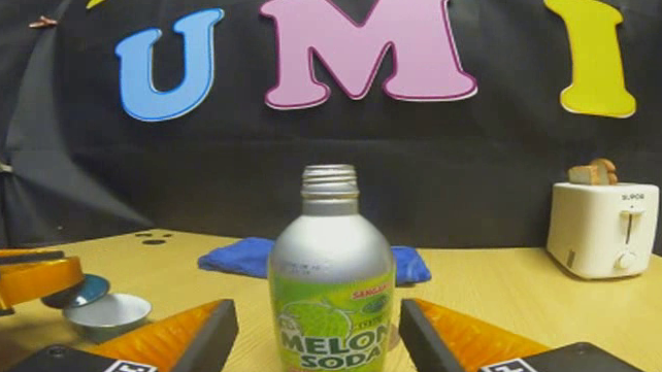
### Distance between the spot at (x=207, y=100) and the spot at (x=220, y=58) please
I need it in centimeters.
10.0 centimeters

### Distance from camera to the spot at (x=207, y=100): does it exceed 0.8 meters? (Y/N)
N

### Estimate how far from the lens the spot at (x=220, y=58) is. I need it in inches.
22.8 inches

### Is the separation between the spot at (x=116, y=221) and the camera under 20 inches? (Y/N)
N

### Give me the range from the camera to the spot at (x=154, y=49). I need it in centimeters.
59.3 centimeters

